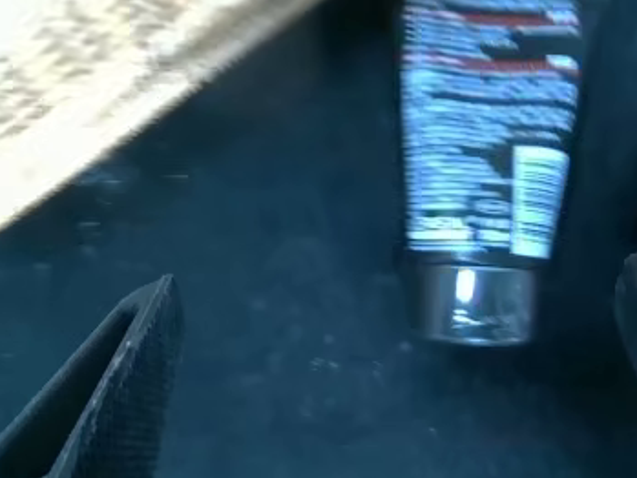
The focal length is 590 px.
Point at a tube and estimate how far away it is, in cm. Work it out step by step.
Pixel: (495, 42)
Opposite edges: (403, 158), (569, 165)
Size in pixels = √((569 - 403)² + (165 - 158)²) = 166 px
Actual size ≈ 5.6 cm
Distance = focal length · actual size / size in pixels = 590 · 5.6 / 166 = 19.9 cm
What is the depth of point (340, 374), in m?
0.255
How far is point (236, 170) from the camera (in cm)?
22.7
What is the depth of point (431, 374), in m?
0.255
